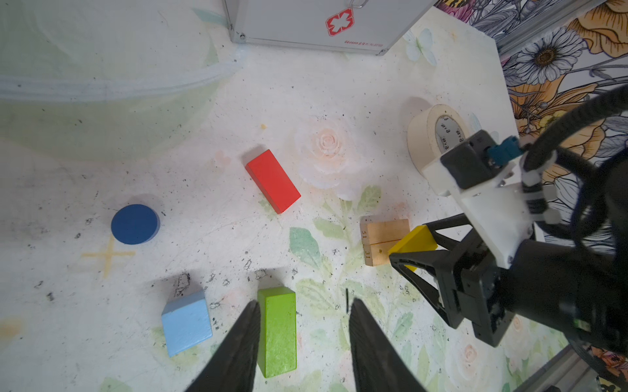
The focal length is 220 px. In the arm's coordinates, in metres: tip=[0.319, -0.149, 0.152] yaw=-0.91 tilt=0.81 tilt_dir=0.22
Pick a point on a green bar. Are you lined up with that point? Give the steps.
Green bar: pixel (277, 330)
Going straight down, the gripper lands at: (245, 278)
Offset right in the picture ≈ 0.026 m
Offset up in the picture ≈ -0.039 m
Picture right, in the arm's axes = (cos(yaw), sin(yaw)) = (cos(-0.91), sin(-0.91)) = (0.614, -0.790)
Picture up, in the arm's axes = (-sin(yaw), cos(yaw)) = (0.790, 0.614)
Move = offset right × picture right + offset up × picture up = 0.026 × (0.614, -0.790) + (-0.039) × (0.790, 0.614) = (-0.015, -0.044) m
Goal = tip + move = (0.319, -0.149) + (-0.015, -0.044) = (0.304, -0.193) m
Distance to move = √((-0.015)² + (-0.044)²) = 0.046 m
Lined up (within 0.02 m)? 0.046 ≥ 0.02, so no
